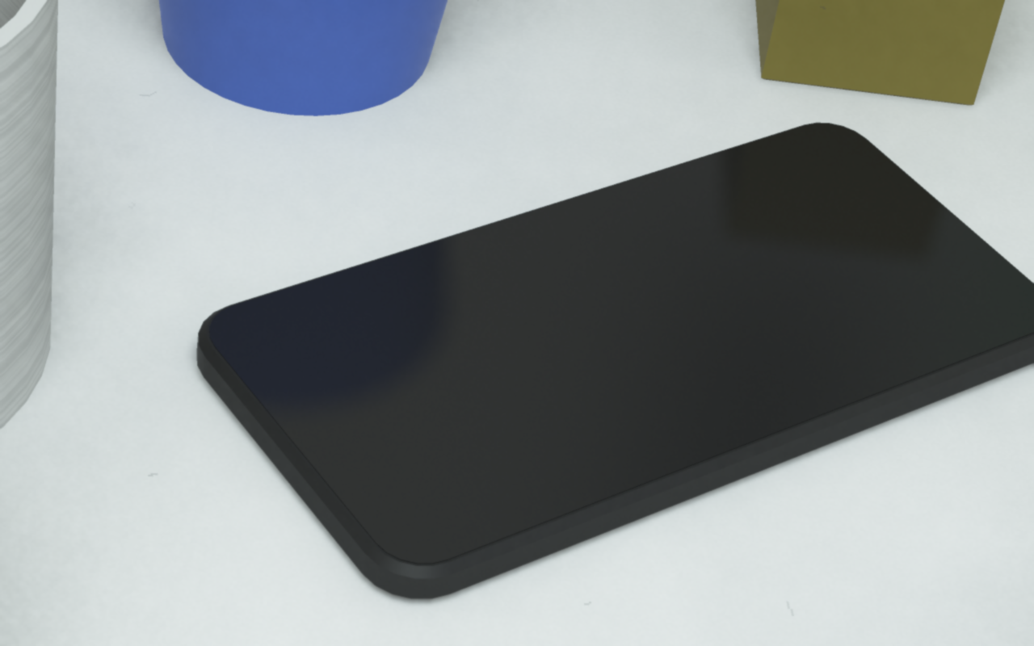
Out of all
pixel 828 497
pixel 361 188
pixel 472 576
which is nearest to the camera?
pixel 472 576

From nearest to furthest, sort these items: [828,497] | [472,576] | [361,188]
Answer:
[472,576]
[828,497]
[361,188]

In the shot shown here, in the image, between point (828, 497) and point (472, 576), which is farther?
point (828, 497)

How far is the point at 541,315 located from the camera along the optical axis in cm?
49.7

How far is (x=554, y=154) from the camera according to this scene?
0.551 m

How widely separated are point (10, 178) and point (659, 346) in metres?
0.130

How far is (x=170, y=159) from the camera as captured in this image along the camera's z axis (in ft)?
1.746

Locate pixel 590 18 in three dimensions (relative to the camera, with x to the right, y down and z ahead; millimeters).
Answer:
(17, -69, 592)

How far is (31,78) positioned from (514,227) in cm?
12.1

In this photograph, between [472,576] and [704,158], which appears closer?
[472,576]

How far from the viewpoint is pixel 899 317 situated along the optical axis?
0.511 meters

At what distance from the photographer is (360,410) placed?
47.0 cm

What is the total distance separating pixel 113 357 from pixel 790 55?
17.6 cm

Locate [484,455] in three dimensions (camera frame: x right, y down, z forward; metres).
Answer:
(-0.006, 0.023, 0.465)

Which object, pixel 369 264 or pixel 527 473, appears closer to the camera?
pixel 527 473

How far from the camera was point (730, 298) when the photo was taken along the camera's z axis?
50.8cm

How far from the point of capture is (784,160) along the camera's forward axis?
54.6cm

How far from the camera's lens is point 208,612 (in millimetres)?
439

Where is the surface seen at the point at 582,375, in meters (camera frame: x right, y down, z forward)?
(0.012, 0.010, 0.485)

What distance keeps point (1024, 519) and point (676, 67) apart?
0.148 metres

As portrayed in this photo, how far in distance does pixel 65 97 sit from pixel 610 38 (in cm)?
12.4

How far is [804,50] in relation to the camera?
576 millimetres

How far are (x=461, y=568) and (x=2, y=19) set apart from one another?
12.8 cm
